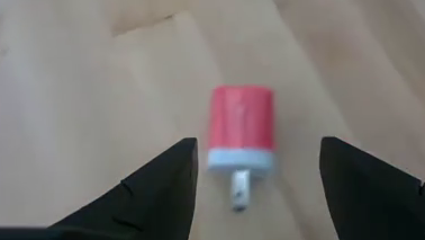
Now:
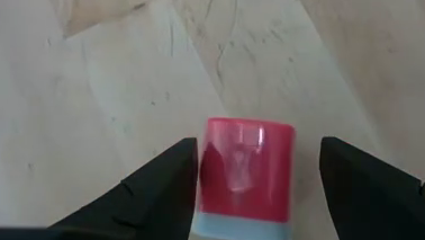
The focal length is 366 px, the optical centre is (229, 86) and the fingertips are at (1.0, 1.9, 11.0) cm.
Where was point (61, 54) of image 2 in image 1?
[109, 48]
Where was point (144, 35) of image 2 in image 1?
[171, 37]
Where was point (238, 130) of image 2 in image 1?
[237, 93]
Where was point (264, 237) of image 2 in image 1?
[258, 162]
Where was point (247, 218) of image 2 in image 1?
[246, 148]
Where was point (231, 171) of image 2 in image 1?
[233, 119]
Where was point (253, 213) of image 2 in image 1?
[250, 144]
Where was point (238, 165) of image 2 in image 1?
[239, 114]
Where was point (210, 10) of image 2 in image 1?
[219, 23]
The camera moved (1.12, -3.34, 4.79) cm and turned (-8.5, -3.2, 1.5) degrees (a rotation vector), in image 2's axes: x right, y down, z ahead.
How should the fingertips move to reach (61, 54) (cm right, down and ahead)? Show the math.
Same point in image 1: (109, 48)
Lens distortion: small
Corrected for the turn = (109, 48) rotated by (8.5, 3.2, -1.5) degrees = (127, -4)
Disparity in x = 127 - 61 = 66 px
Pixels from centre = 127 - 229 = -102 px
Depth = (focal length * move right - pixels from centre * move ahead) / disparity = (366 * 1.12 - (-102) * 4.79) / 66 = (409.92 - (-488.58)) / 66 = 898.5 / 66 = 13.6 cm
Right of the camera = (x - centre x) * depth / focal length = (61 - 229) * 13.6 / 366 = -6.2 cm
Down from the camera = (y - centre y) * depth / focal length = (54 - 86) * 13.6 / 366 = -1.2 cm
From the fingertips = (right, down, depth) - fingertips = (-6.2, -1.2, 13.6) - (1.0, 1.9, 11.0) = (-7.2, -3.1, 2.6) cm
Between the fingers? no
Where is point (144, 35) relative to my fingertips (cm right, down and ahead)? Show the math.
Same point in image 1: (171, 37)
Lens distortion: small
Corrected for the turn = (171, 37) rotated by (8.5, 3.2, -1.5) degrees = (188, -18)
Disparity in y = -18 - 35 = -53 px
Pixels from centre = -18 - 86 = -104 px
Depth = (focal length * move down - pixels from centre * move ahead) / disparity = (366 * (-3.34) - (-104) * 4.79) / (-53) = (-1222.44 - (-498.16)) / (-53) = -724.28 / (-53) = 13.7 cm
Right of the camera = (x - centre x) * depth / focal length = (144 - 229) * 13.7 / 366 = -3.2 cm
Down from the camera = (y - centre y) * depth / focal length = (35 - 86) * 13.7 / 366 = -1.9 cm
From the fingertips = (right, down, depth) - fingertips = (-3.2, -1.9, 13.7) - (1.0, 1.9, 11.0) = (-4.2, -3.8, 2.7) cm
Between the fingers? no
